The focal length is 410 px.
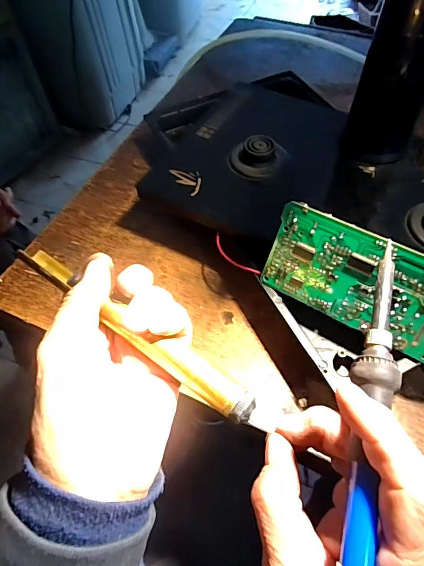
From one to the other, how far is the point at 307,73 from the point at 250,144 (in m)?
0.276

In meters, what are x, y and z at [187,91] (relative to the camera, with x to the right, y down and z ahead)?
(-0.032, -0.252, 0.534)

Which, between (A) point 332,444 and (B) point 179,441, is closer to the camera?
(A) point 332,444

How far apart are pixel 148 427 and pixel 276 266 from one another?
0.155 m

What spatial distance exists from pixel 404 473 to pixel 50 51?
70.94 inches

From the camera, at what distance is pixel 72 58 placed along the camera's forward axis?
1540 millimetres

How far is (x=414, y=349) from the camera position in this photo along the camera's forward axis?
28.1 centimetres

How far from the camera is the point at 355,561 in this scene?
0.165 metres

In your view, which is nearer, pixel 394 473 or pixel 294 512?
pixel 394 473

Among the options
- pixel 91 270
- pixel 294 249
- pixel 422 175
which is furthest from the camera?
pixel 422 175

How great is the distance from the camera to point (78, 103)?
1666 mm

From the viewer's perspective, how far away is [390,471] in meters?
0.162

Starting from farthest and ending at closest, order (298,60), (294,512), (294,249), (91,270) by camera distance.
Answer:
(298,60)
(294,249)
(91,270)
(294,512)

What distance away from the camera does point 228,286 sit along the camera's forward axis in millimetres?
360

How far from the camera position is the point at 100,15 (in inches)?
63.17

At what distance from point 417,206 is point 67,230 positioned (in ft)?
1.055

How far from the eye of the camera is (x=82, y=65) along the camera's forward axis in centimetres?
158.0

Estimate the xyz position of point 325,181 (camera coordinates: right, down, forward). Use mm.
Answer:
(103, -92, 368)

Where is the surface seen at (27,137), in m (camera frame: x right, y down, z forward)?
(-0.777, -0.614, 1.709)

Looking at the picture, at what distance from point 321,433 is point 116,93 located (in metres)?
1.885

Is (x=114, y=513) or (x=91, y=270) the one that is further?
(x=91, y=270)

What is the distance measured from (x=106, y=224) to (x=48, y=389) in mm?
238

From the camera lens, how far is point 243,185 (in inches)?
14.43
